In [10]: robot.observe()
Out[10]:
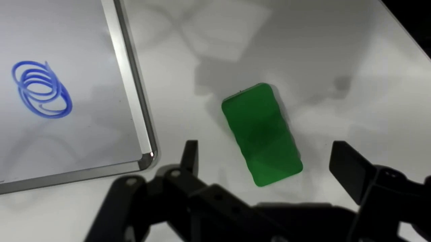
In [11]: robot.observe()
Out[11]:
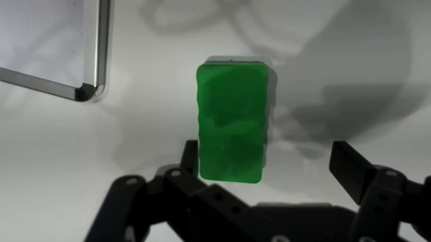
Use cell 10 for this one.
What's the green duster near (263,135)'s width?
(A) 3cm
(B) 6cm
B
